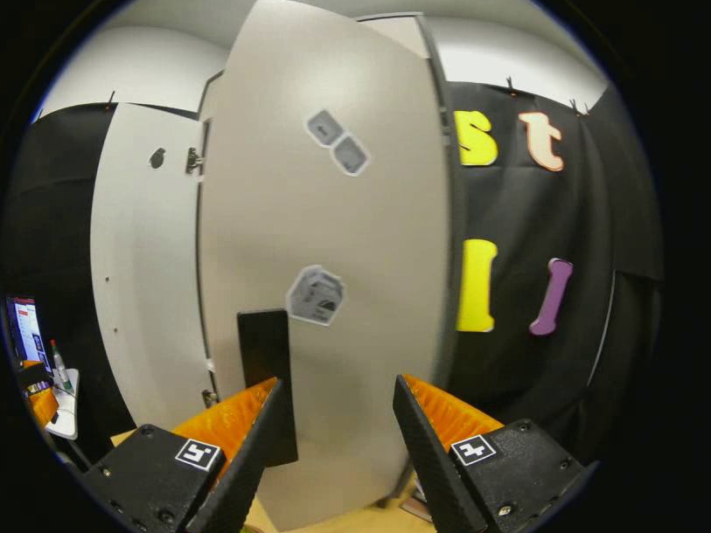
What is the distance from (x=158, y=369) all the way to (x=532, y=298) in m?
1.012

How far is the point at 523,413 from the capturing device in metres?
0.689

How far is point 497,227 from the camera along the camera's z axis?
0.722 m

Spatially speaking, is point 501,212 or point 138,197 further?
point 501,212

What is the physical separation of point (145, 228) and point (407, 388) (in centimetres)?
47.0

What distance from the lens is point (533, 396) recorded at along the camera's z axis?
26.75 inches

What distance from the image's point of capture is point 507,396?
72.2 centimetres

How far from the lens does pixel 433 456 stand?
70 millimetres

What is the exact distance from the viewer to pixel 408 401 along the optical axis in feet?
0.376

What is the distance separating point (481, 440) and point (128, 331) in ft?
1.643

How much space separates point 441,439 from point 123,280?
0.479m

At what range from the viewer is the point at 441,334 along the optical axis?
0.905 ft

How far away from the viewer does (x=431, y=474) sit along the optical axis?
2.53 inches

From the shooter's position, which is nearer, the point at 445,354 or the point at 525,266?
the point at 445,354

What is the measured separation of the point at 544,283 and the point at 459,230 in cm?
65.8

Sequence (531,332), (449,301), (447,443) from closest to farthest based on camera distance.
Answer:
(447,443)
(449,301)
(531,332)

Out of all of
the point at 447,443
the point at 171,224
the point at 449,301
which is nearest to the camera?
the point at 447,443

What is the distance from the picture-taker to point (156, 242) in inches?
14.50

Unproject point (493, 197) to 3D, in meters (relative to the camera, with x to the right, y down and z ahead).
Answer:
(0.440, -0.257, 0.716)

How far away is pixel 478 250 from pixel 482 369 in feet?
1.471

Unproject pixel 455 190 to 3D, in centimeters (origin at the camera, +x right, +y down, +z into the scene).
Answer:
(10.8, -9.4, 25.9)

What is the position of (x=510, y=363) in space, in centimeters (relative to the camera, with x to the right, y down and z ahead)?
(54.5, 35.6, 72.2)

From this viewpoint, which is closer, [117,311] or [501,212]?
[117,311]
